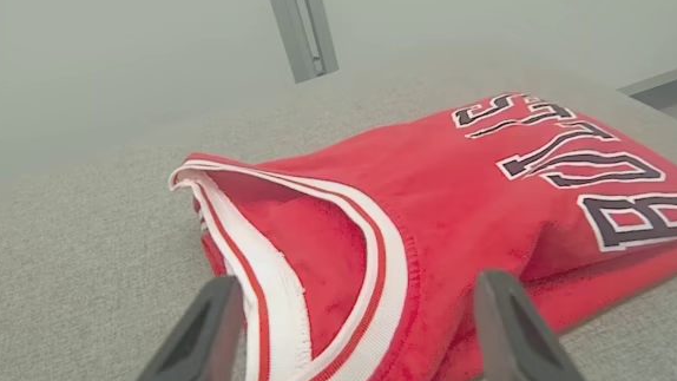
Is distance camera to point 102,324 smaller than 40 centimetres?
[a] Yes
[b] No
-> [a] Yes
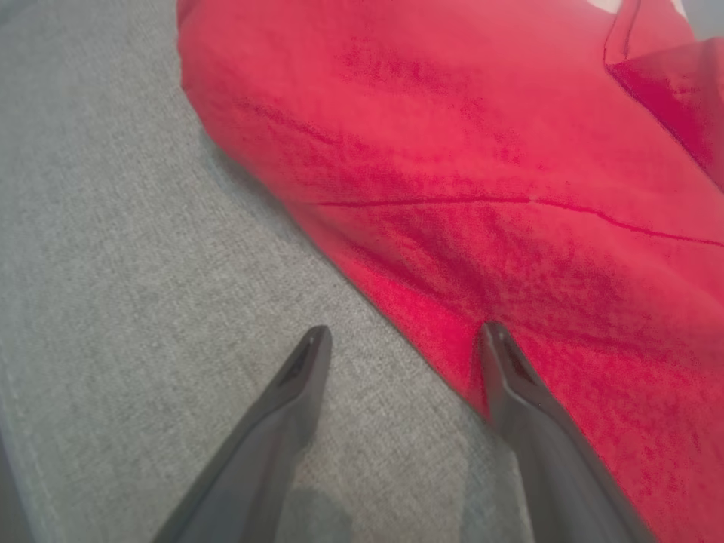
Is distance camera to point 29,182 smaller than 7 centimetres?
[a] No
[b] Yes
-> [a] No
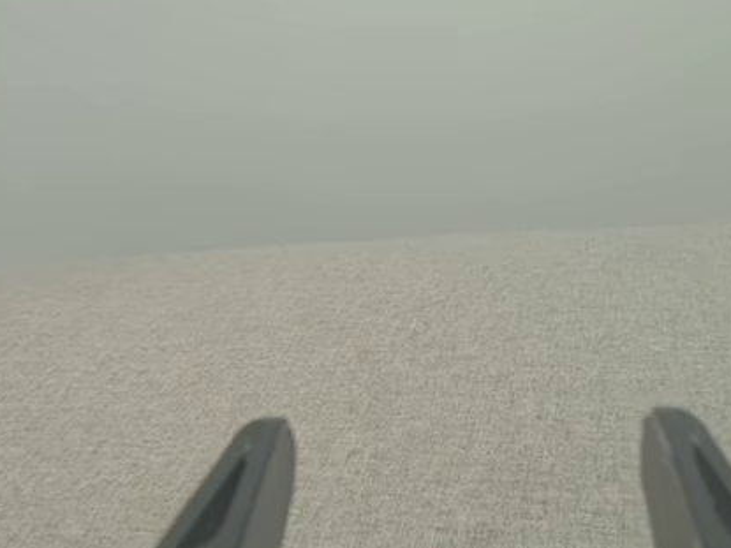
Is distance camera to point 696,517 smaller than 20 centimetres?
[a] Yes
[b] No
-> [a] Yes
